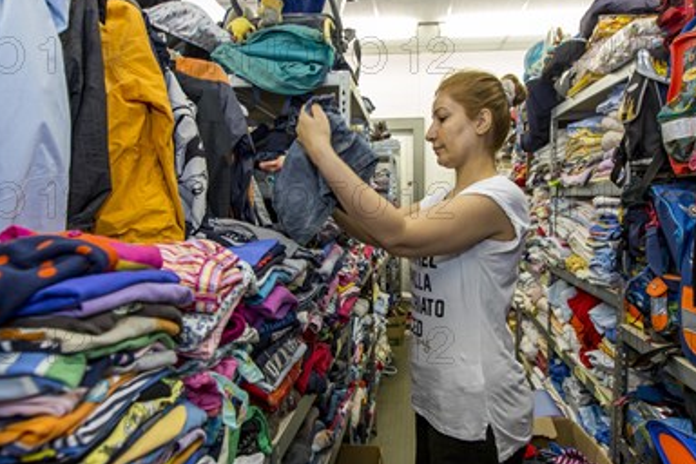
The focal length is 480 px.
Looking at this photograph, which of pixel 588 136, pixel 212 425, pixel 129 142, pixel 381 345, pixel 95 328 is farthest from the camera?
pixel 381 345

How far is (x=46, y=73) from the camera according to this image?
833 mm

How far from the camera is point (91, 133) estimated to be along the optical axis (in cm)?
94

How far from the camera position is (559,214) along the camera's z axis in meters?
2.95

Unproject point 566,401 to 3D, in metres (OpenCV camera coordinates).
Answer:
(1.29, 1.00, 2.72)

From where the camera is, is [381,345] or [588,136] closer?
[588,136]

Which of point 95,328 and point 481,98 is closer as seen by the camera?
point 95,328

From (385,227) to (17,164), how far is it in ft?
2.48

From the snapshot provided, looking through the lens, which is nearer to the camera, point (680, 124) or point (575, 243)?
point (680, 124)

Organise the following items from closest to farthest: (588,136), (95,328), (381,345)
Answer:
1. (95,328)
2. (588,136)
3. (381,345)

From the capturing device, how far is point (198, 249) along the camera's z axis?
0.92 meters

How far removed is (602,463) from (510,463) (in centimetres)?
84

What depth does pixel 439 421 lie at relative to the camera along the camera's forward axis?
4.50 ft

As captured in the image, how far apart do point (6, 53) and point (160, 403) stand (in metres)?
0.60

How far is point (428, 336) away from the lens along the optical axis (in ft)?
4.77

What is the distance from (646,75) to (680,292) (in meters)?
0.77

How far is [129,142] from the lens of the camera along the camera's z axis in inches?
39.9

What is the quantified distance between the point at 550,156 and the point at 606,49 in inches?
44.8

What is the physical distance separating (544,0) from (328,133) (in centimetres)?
403

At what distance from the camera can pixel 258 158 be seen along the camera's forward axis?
1.61 metres

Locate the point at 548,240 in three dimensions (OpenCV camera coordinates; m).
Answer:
(1.31, 0.06, 3.05)

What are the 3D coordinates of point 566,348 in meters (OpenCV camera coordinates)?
(1.26, 0.68, 2.68)

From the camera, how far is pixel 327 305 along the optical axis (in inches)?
65.9
